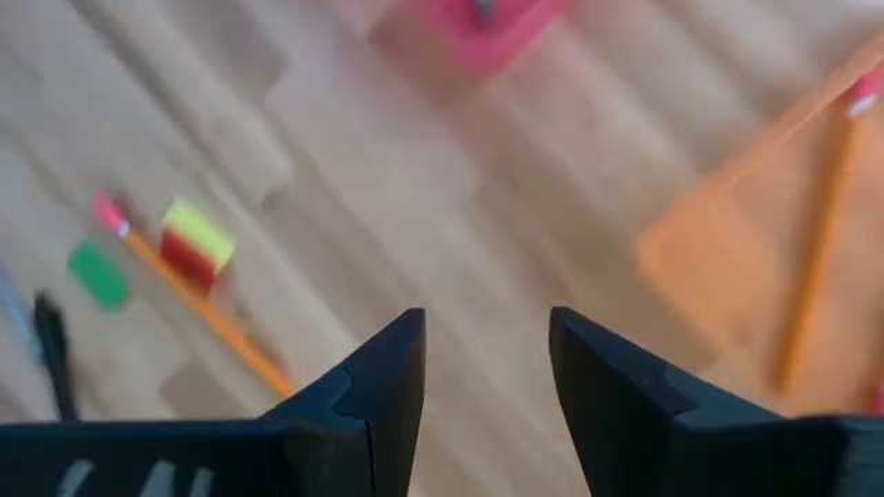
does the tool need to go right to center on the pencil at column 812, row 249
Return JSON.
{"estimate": true}

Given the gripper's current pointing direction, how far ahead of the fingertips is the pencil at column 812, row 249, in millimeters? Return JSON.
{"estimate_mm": 144}

